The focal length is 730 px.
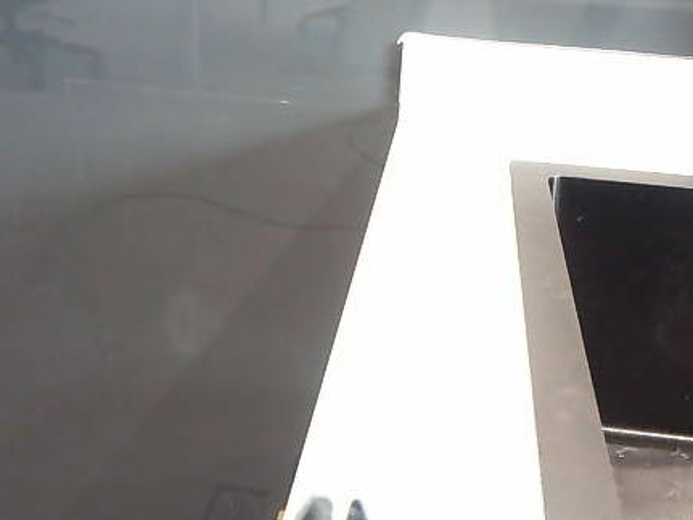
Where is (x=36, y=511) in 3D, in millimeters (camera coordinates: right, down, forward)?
(-361, 293, 905)

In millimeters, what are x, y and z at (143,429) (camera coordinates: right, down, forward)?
(-218, 183, 825)

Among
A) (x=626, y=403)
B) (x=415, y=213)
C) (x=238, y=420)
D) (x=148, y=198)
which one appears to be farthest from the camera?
(x=238, y=420)

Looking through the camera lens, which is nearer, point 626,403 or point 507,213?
point 507,213

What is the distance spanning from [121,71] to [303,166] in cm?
17.2

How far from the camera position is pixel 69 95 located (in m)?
0.654

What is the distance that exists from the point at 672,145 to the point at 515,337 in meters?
0.334

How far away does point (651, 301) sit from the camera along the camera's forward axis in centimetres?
49.8

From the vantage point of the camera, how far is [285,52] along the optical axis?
1.999 ft

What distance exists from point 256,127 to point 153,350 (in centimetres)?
27.1

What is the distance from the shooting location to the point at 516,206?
0.429 meters

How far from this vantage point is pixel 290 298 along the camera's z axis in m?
0.723

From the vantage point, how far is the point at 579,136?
22.24 inches

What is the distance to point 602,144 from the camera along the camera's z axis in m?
0.552

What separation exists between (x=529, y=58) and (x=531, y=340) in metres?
0.334

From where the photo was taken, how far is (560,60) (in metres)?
0.566

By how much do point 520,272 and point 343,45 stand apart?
316 millimetres

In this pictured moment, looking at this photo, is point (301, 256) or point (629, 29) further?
point (301, 256)

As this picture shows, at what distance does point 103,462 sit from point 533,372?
2.265ft

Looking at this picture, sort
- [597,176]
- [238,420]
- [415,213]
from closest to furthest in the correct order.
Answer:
[415,213] < [597,176] < [238,420]

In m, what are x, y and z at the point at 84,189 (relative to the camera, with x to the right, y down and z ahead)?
(-0.240, -0.066, 0.696)

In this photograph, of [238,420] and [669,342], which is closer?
[669,342]

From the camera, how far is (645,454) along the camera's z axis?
1.777ft
